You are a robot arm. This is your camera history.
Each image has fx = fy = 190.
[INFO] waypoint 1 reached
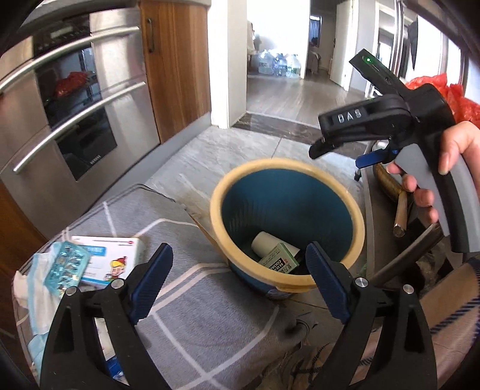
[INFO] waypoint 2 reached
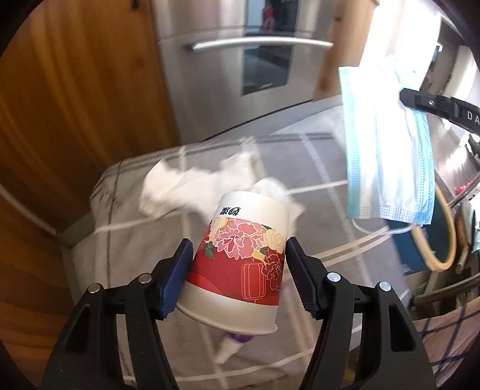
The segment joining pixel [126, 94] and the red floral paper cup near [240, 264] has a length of 371 mm.
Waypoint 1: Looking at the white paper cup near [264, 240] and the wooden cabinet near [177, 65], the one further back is the wooden cabinet.
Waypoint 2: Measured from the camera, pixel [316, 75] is 563 mm away.
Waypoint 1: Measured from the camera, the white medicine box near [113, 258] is 221 mm away.
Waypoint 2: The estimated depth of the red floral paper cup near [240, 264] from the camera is 89 mm.
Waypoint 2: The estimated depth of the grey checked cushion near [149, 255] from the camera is 232 mm.
